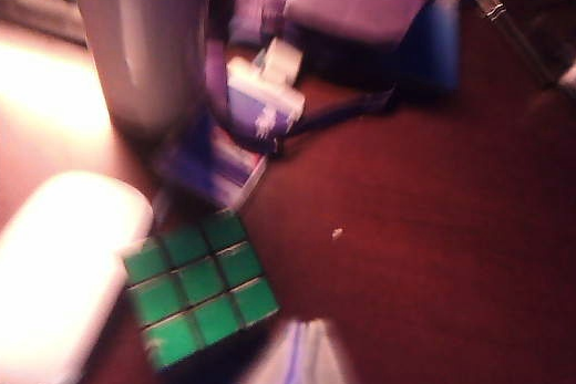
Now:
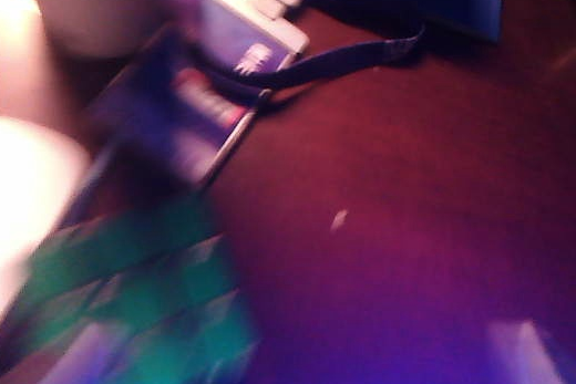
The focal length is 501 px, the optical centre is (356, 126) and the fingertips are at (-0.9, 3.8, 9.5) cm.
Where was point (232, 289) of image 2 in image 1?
[263, 275]
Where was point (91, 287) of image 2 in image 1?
[162, 276]
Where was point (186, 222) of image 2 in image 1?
[226, 231]
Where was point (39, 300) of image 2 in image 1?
[128, 284]
